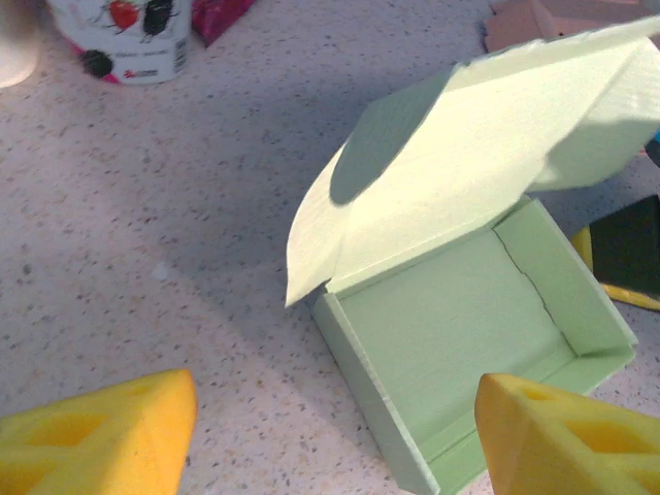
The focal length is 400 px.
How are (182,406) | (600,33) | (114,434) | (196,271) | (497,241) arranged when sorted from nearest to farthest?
(114,434) → (182,406) → (600,33) → (196,271) → (497,241)

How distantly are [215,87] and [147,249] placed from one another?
0.398ft

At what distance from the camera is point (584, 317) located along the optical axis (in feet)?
0.794

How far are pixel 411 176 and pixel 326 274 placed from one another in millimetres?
59

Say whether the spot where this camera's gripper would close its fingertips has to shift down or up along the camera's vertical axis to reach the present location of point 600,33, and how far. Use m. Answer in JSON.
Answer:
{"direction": "up", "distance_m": 0.110}

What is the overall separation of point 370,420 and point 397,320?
5.8cm

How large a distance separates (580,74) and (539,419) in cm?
15.1

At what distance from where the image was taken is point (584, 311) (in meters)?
0.241

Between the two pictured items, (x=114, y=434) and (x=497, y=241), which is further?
(x=497, y=241)

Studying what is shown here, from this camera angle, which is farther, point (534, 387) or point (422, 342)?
point (422, 342)

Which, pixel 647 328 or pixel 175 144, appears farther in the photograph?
pixel 647 328

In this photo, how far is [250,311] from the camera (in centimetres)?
22.0

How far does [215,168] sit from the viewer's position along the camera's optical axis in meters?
0.246

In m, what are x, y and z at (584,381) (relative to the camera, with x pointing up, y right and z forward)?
(-0.076, 0.144, 0.225)

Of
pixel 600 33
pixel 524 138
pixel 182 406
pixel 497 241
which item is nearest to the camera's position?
pixel 182 406

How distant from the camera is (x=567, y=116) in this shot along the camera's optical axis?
0.187 m

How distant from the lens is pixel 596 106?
0.629 ft

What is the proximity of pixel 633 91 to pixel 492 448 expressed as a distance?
185mm

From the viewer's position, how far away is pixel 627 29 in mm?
150

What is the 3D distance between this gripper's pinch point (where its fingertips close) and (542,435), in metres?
0.044

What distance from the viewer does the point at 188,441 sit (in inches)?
3.58

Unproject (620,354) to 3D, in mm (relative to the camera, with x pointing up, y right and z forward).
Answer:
(-62, 167, 228)

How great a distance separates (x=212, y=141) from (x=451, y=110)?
0.163 metres

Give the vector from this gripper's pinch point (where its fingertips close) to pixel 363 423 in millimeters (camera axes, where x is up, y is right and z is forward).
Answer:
(-60, 17, 120)

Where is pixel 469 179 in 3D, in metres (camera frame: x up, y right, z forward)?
(0.032, 0.068, 0.194)

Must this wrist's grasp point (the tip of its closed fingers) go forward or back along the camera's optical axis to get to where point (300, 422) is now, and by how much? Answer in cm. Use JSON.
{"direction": "forward", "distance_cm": 11.3}

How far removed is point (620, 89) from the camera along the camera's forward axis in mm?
184
